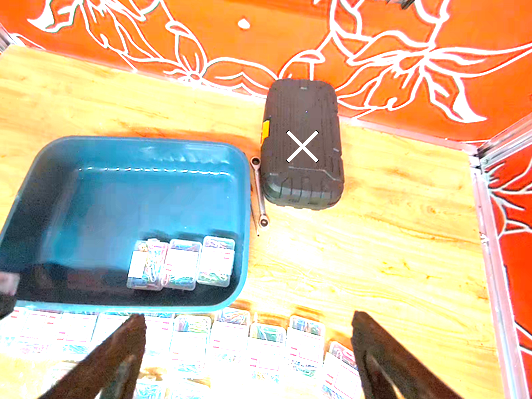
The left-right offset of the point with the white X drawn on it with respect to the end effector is 0.090 metres right.
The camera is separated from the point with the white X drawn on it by 0.401 metres.
